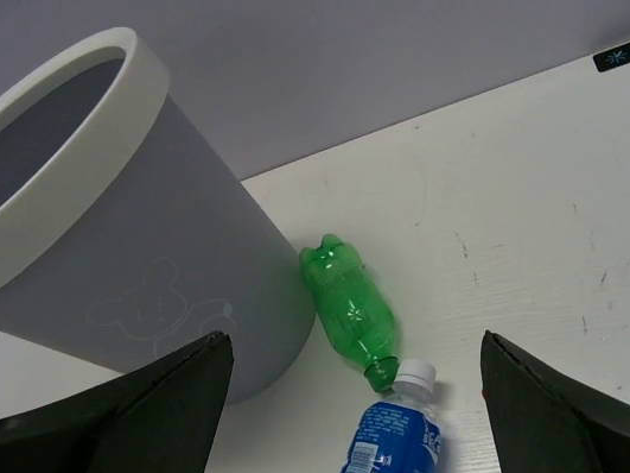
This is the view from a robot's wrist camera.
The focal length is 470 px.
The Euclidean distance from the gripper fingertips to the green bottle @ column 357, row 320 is 27 cm.
